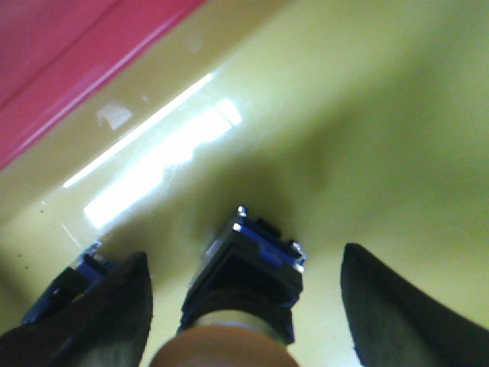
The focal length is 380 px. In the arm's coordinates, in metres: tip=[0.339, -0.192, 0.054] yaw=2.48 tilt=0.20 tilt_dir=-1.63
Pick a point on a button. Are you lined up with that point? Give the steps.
Button: at (255, 264)
Spot straight below the gripper: (251, 278)
Gap right in the image ≈ 0.000 m
Gap up in the image ≈ 0.003 m
Image right, in the arm's axes = (cos(yaw), sin(yaw)) = (cos(2.48), sin(2.48)) = (-0.789, 0.614)
Image up, in the arm's axes = (-sin(yaw), cos(yaw)) = (-0.614, -0.789)
Move = gap right × image right + gap up × image up = 0.000 × (-0.789, 0.614) + 0.003 × (-0.614, -0.789) = (-0.002, -0.002) m
Target = tip + move = (0.339, -0.192) + (-0.002, -0.002) = (0.337, -0.194) m
Length of the move = √((-0.002)² + (-0.002)²) = 0.003 m
Lined up (within 0.02 m)? 0.003 < 0.02, so yes
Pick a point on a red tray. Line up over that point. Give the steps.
Red tray: at (53, 62)
Spot straight below the gripper: (251, 278)
Gap right in the image ≈ -0.077 m
Gap up in the image ≈ 0.069 m
Image right, in the arm's axes = (cos(yaw), sin(yaw)) = (cos(2.48), sin(2.48)) = (-0.789, 0.614)
Image up, in the arm's axes = (-sin(yaw), cos(yaw)) = (-0.614, -0.789)
Move = gap right × image right + gap up × image up = -0.077 × (-0.789, 0.614) + 0.069 × (-0.614, -0.789) = (0.018, -0.102) m
Target = tip + move = (0.339, -0.192) + (0.018, -0.102) = (0.357, -0.294) m
Length of the move = √(0.018² + (-0.102)²) = 0.104 m
Already lined up (within 0.02 m)? 0.104 ≥ 0.02, so no
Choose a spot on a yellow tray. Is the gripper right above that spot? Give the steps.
Yellow tray: at (367, 138)
Spot straight below the gripper: (251, 278)
Gap right in the image ≈ 0.040 m
Gap up in the image ≈ 0.039 m
Image right, in the arm's axes = (cos(yaw), sin(yaw)) = (cos(2.48), sin(2.48)) = (-0.789, 0.614)
Image up, in the arm's axes = (-sin(yaw), cos(yaw)) = (-0.614, -0.789)
Move = gap right × image right + gap up × image up = 0.040 × (-0.789, 0.614) + 0.039 × (-0.614, -0.789) = (-0.056, -0.006) m
Target = tip + move = (0.339, -0.192) + (-0.056, -0.006) = (0.283, -0.198) m
Length of the move = √((-0.056)² + (-0.006)²) = 0.056 m
Lined up (within 0.02 m)? 0.056 ≥ 0.02, so no
